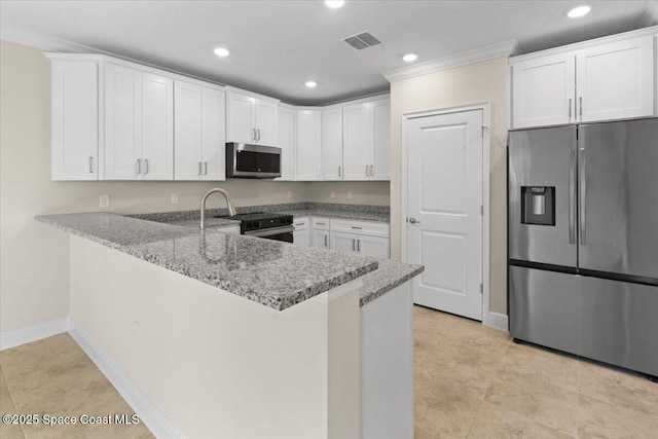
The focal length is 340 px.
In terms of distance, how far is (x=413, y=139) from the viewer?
3.65 meters

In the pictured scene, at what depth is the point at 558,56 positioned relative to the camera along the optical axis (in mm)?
2832

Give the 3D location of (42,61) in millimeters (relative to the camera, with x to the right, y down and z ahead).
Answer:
(-2413, -1334, 2873)

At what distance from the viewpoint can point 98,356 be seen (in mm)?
2525

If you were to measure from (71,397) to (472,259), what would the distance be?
333cm

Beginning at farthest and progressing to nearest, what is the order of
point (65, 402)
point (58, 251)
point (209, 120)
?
point (209, 120)
point (58, 251)
point (65, 402)

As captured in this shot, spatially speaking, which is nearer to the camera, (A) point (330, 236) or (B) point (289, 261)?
(B) point (289, 261)

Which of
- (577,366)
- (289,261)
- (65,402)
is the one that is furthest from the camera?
(577,366)

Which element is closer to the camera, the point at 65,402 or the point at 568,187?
the point at 65,402

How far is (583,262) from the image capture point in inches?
101

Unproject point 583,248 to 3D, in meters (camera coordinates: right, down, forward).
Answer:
(1.90, 0.22, 2.55)

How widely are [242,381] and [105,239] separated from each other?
928 mm

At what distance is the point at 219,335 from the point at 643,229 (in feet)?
9.14

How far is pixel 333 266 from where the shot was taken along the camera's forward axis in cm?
102

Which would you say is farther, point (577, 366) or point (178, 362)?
point (577, 366)

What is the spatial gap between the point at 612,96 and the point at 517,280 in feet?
5.26

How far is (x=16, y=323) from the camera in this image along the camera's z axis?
2.86m

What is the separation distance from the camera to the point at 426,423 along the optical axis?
6.27 ft

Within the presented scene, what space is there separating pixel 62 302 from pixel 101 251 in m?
1.15

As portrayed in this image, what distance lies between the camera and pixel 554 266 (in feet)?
8.83

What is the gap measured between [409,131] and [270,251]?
2851 millimetres

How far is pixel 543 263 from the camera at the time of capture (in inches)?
108

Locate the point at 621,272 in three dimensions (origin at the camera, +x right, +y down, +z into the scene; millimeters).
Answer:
(2073, 379, 2416)
